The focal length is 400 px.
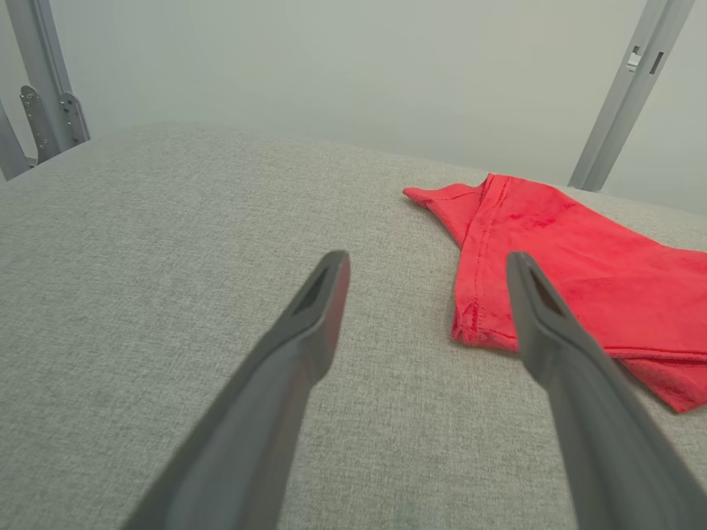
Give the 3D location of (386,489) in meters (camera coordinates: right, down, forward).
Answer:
(0.014, 0.093, 0.168)

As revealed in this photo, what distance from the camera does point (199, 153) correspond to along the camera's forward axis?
0.380 m

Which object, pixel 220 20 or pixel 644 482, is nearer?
pixel 644 482

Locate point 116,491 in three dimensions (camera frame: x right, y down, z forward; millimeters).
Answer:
(-90, 87, 167)

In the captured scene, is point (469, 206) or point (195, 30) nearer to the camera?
point (469, 206)

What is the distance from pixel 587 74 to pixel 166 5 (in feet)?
2.292

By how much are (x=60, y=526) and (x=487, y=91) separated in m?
0.699

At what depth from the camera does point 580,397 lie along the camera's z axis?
2.57 inches

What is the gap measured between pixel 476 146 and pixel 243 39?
43.7 centimetres

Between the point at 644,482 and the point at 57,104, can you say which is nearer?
the point at 644,482

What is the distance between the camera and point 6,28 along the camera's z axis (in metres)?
0.694

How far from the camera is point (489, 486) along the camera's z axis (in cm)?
16.8

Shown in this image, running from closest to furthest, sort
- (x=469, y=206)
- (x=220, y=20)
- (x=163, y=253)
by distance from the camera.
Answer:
1. (x=163, y=253)
2. (x=469, y=206)
3. (x=220, y=20)

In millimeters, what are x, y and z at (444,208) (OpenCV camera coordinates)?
(72, -45, 303)

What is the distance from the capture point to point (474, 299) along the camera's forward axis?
0.217m

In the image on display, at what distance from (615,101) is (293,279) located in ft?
2.163

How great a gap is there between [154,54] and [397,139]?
443 mm

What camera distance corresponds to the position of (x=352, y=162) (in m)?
0.390

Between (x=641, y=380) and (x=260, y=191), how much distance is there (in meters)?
0.296

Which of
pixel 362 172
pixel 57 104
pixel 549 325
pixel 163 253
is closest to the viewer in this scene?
pixel 549 325

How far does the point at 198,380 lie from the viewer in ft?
0.660

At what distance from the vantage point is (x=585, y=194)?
40.9 cm

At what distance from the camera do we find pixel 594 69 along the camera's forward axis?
0.576m
